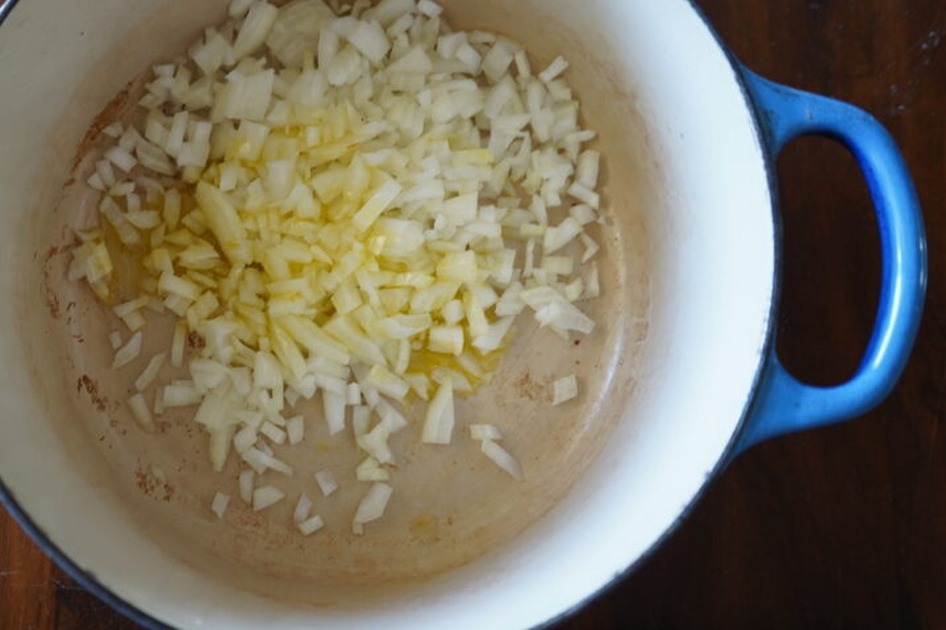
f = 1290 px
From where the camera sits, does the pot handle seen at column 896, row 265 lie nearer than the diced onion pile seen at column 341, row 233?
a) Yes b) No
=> a
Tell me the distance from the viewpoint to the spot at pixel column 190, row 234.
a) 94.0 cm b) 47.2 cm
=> b
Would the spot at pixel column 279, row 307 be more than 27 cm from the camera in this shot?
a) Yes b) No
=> a
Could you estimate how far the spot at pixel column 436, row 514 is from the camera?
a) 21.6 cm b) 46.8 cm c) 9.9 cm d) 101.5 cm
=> b
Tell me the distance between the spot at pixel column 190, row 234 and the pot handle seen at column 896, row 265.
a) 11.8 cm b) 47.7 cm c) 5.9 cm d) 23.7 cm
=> d
